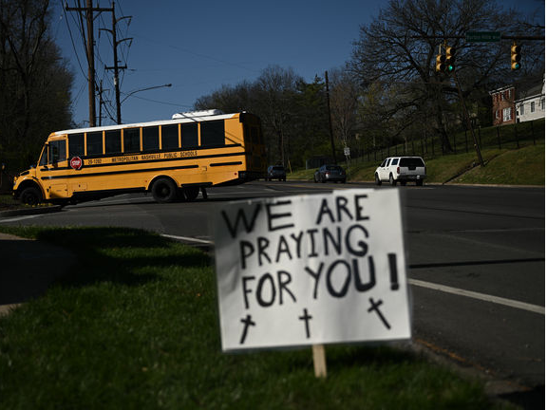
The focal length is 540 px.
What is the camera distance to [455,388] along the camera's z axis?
2.92m

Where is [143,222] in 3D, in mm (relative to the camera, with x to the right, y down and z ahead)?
(-3077, 417, 12603)

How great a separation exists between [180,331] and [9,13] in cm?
3962

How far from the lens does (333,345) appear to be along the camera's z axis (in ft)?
11.7

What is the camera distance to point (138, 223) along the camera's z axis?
40.6 ft

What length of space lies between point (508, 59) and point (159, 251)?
138ft

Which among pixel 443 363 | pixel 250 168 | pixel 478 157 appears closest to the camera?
pixel 443 363

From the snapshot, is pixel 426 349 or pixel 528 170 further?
pixel 528 170

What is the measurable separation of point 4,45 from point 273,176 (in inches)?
1041

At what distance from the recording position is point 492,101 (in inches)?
3177

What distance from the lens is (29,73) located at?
1520 inches

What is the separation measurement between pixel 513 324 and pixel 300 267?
2382 mm

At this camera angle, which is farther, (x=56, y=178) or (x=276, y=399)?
(x=56, y=178)

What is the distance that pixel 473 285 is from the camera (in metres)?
5.88

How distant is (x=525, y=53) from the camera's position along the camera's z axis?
39.6m

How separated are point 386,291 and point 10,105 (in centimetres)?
4024

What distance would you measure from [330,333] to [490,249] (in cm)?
587

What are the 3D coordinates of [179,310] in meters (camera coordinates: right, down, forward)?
(-0.75, 0.84, 4.25)

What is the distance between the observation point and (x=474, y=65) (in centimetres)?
4292

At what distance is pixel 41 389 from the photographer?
2790 mm

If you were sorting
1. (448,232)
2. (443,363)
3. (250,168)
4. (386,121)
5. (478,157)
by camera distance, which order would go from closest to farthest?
(443,363), (448,232), (250,168), (478,157), (386,121)

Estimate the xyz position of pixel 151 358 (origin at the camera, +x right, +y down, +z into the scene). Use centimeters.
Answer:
(-75, 94, 325)

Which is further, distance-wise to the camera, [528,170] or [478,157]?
[478,157]
